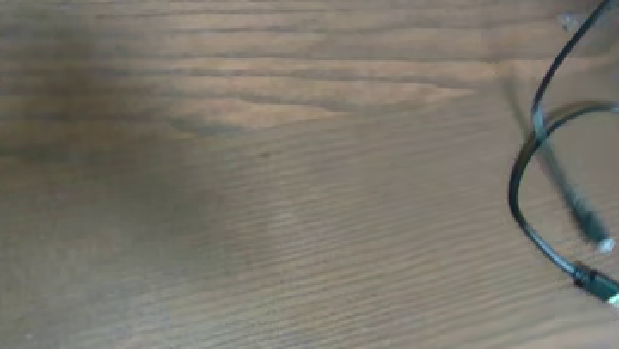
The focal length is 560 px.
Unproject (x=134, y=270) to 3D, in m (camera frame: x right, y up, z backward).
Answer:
(-0.087, -0.048, -0.267)

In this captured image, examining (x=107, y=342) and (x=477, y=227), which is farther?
(x=477, y=227)

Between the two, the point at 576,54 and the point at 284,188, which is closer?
the point at 284,188

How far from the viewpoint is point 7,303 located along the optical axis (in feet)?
0.780

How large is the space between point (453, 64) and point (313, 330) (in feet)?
0.674

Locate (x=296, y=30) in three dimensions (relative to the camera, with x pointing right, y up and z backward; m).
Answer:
(-0.010, 0.088, -0.351)

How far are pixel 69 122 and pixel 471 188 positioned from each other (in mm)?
245

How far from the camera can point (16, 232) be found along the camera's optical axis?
0.248 meters

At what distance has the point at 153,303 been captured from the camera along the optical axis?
0.872 feet

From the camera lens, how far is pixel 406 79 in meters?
0.374

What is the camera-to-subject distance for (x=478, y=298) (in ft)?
1.137

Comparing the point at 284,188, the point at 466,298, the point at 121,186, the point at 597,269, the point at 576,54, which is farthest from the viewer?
the point at 576,54

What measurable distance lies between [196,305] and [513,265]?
203 millimetres

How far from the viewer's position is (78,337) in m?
0.246

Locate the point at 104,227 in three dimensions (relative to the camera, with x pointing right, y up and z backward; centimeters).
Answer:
(-10.3, -2.6, -26.7)

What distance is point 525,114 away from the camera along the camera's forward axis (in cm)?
40.7

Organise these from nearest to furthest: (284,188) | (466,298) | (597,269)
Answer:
(284,188)
(466,298)
(597,269)

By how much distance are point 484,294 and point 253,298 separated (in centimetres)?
14.6

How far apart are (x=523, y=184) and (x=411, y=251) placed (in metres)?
0.101

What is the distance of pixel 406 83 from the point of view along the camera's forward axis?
0.373m

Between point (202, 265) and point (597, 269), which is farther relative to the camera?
point (597, 269)

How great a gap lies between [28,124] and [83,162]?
0.108 ft

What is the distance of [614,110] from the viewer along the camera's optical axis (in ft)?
1.460
